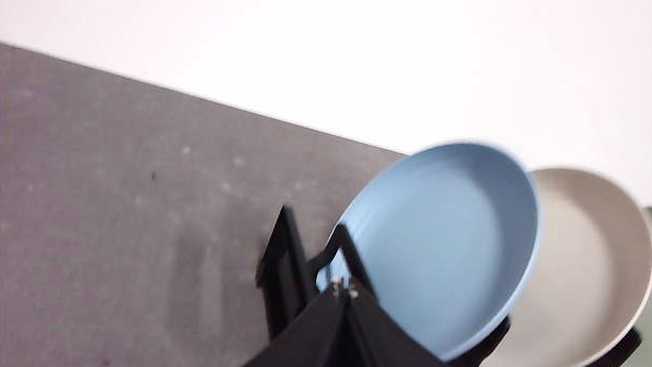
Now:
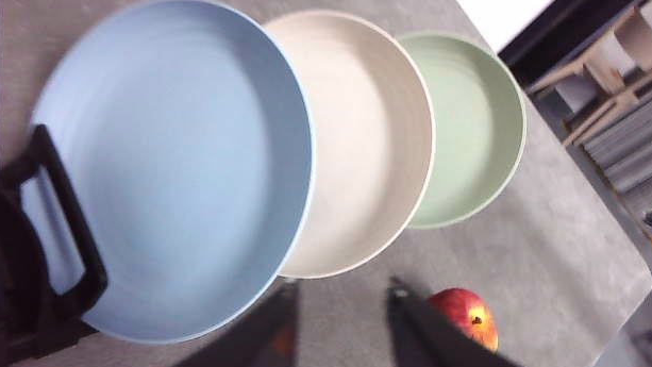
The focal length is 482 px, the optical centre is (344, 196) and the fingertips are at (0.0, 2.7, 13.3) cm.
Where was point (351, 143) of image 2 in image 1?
[573, 269]
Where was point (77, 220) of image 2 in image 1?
[362, 270]
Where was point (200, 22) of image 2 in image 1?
[454, 161]
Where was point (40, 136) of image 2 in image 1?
[340, 229]
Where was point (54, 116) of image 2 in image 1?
[351, 221]
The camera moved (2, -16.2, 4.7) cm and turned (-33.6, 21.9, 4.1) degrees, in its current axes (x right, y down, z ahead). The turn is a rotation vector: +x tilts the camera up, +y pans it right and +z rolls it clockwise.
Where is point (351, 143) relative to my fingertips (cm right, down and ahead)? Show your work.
In image 1: (573, 269)
Lens distortion: small
Without the rotation = (573, 269) rotated by (33.6, -21.9, -4.1) degrees = (374, -35)
Shift in y = -35 - 143 = -178 px
Pixels from centre = -35 - 196 = -231 px
Depth = (focal length × move down - pixels from centre × move ahead) / shift = (482 × (-16.2) - (-231) × 4.7) / (-178) = (-7808.4 - (-1085.7)) / (-178) = -6722.7 / (-178) = 37.8 cm
Right of the camera = (x - centre x) × depth / focal length = (351 - 344) × 37.8 / 482 = 0.5 cm
Down from the camera = (y - centre y) × depth / focal length = (143 - 196) × 37.8 / 482 = -4.2 cm
Offset = (right, down, depth) - fingertips = (0.5, -4.2, 37.8) - (0.0, 2.7, 13.3) = (0.5, -6.9, 24.5) cm
Between the fingers? no
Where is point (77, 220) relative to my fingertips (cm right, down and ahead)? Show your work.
In image 1: (362, 270)
Lens distortion: small
Without the rotation = (362, 270) rotated by (33.6, -21.9, -4.1) degrees = (152, -30)
Shift in y = -30 - 220 = -250 px
Pixels from centre = -30 - 196 = -226 px
Depth = (focal length × move down - pixels from centre × move ahead) / shift = (482 × (-16.2) - (-226) × 4.7) / (-250) = (-7808.4 - (-1062.2)) / (-250) = -6746.2 / (-250) = 27.0 cm
Right of the camera ≈ -14.8 cm
Down from the camera ≈ 1.3 cm
Offset = (right, down, depth) - fingertips = (-14.8, 1.3, 27.0) - (0.0, 2.7, 13.3) = (-14.8, -1.4, 13.7) cm
Between the fingers? no
